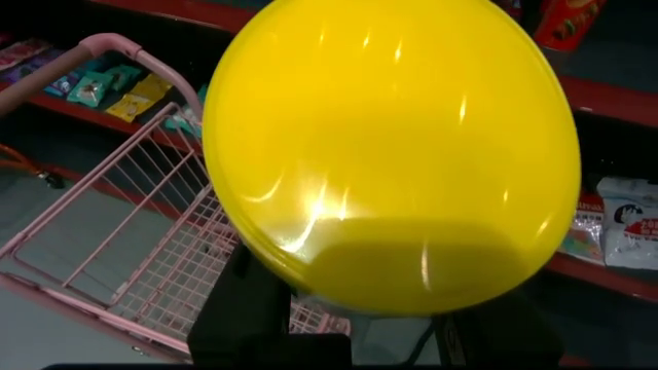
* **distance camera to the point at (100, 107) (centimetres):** 104.1
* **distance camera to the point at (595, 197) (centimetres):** 79.7
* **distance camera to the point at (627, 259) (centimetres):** 73.2
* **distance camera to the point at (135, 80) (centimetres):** 111.5
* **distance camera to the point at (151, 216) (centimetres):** 144.4
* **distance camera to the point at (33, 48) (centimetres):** 116.3
